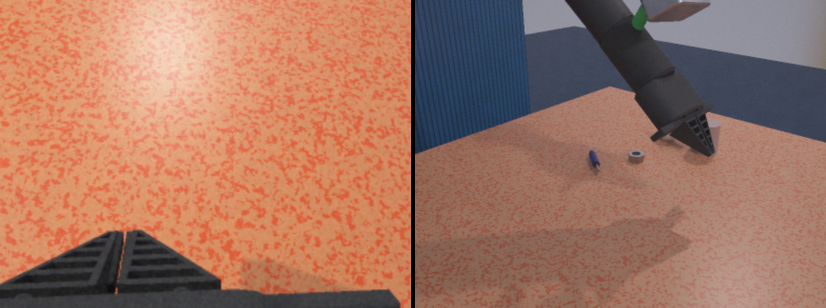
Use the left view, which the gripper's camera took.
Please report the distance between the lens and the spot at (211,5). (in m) 0.306
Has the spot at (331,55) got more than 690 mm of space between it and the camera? no
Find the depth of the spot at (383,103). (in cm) 28.2
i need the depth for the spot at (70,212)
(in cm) 20.9
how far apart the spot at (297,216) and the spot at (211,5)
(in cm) 17.1
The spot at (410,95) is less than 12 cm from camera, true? no
